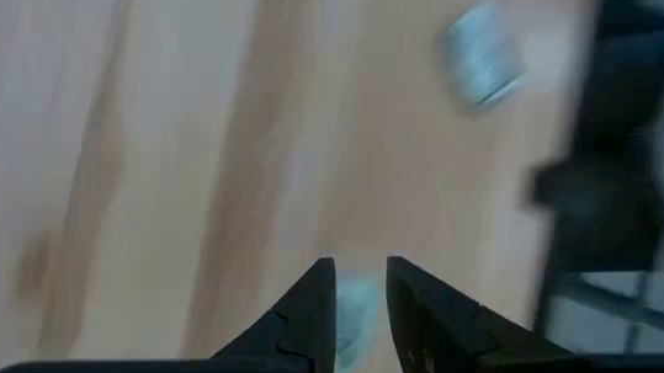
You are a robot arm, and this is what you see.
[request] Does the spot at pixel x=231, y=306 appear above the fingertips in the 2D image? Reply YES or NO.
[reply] NO.
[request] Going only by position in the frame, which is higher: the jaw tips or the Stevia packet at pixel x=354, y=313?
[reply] The jaw tips are higher in the frame.
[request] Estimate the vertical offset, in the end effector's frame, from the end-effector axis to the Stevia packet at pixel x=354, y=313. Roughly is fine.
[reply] The gripper should go 6 cm down.
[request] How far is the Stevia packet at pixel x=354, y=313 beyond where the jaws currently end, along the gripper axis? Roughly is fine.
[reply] Close to 6 cm.
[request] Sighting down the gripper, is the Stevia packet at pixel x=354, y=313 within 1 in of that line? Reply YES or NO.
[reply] NO
